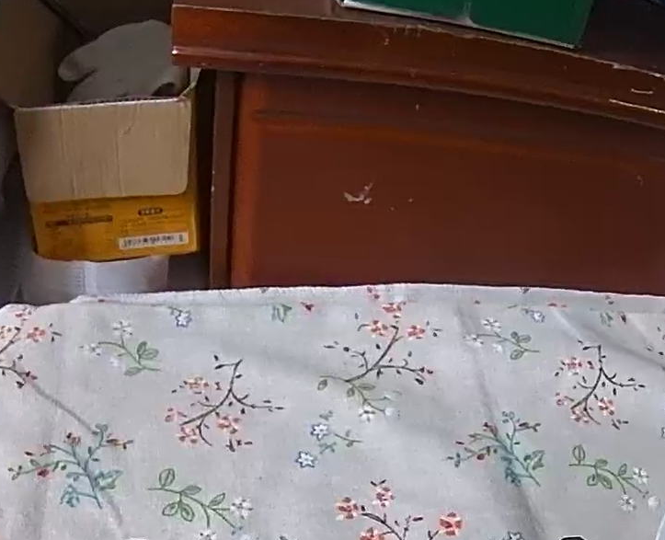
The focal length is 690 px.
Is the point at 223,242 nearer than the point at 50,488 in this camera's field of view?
No

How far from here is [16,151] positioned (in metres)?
0.462

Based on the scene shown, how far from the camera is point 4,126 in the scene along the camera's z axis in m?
0.443

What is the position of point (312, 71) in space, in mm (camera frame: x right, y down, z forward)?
(-9, -90, 300)

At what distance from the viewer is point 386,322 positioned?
37.7 centimetres

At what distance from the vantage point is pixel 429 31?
0.290 metres

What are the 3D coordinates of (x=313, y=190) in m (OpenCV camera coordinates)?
(-0.010, -0.041, 0.355)

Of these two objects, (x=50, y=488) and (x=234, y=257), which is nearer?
(x=50, y=488)

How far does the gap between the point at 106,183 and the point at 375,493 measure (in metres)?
0.298

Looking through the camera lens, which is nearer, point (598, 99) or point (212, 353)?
point (598, 99)

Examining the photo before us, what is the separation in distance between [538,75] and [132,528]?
0.273 m

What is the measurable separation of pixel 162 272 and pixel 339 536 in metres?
0.317

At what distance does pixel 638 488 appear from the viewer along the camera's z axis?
313 mm

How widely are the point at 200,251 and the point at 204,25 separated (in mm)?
280

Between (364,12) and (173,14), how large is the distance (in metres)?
0.084

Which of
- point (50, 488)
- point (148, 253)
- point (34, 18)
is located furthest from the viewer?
point (34, 18)

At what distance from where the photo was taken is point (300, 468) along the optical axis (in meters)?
0.303

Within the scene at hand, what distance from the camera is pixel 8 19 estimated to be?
53.0 centimetres

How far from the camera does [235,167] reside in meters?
0.353

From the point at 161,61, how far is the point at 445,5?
1.189ft

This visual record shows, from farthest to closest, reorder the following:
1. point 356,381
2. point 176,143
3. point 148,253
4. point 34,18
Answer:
1. point 34,18
2. point 148,253
3. point 176,143
4. point 356,381

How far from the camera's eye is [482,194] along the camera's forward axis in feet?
1.196

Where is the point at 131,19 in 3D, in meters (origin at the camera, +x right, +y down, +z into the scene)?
(-0.213, -0.273, 0.680)
